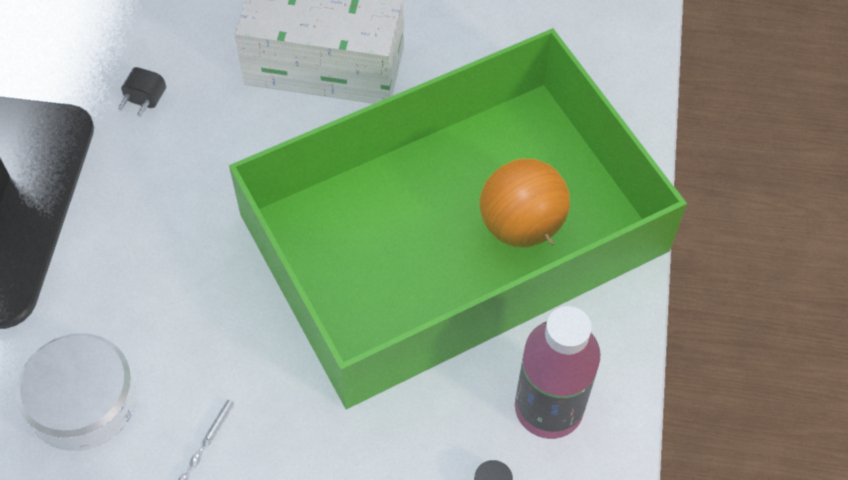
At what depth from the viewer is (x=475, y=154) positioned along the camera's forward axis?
1.06m

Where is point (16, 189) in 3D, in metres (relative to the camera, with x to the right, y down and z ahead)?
(-0.343, -0.043, 1.033)

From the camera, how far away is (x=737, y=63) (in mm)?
2031

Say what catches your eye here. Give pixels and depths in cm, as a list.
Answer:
- box (322, 46): 103.6 cm
- can (77, 391): 91.3 cm

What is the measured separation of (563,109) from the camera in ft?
3.56

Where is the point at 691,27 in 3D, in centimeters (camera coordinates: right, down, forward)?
(45.1, -35.8, 206.9)

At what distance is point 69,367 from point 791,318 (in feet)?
3.88

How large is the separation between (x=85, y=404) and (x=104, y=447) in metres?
0.04

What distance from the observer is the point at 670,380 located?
1740 mm

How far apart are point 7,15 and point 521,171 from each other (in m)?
0.52

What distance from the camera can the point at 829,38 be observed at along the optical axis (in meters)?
2.06

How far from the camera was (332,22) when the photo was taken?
1049mm

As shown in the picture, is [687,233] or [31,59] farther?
[687,233]

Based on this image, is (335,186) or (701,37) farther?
(701,37)

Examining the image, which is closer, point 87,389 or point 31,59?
point 87,389

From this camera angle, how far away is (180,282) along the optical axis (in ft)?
3.28

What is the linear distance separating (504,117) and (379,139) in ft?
0.39

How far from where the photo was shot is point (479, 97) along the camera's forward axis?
41.95 inches
